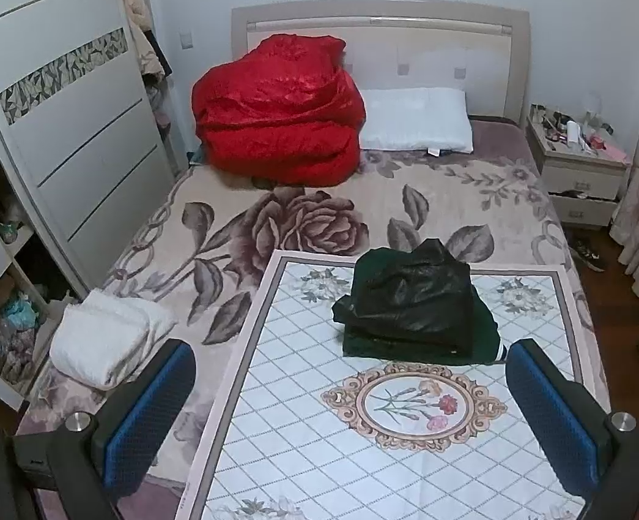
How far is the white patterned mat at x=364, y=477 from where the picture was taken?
64.1 cm
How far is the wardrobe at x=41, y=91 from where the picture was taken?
112.6 cm
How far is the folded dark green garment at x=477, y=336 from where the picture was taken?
78.5 cm
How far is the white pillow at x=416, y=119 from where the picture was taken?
143.8 cm
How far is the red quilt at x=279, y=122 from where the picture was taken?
121.5 cm
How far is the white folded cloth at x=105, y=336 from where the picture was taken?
84.7 cm
